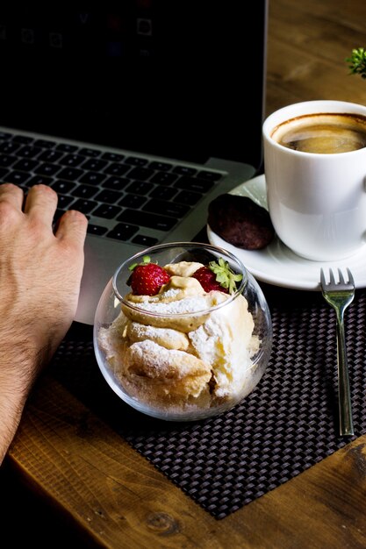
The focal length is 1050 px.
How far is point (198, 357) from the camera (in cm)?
57.9
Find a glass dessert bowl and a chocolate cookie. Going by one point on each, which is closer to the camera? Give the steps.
Glass dessert bowl: pixel (183, 331), depth ≈ 58.1 cm
Chocolate cookie: pixel (240, 222), depth ≈ 72.4 cm
Depths: 58.1 < 72.4
Closer to the camera: glass dessert bowl
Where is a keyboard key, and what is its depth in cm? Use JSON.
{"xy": [147, 219], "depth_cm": 79.7}
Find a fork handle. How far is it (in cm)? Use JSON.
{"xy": [343, 383], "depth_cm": 61.0}
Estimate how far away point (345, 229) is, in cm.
70.5
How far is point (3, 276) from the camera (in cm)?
72.2
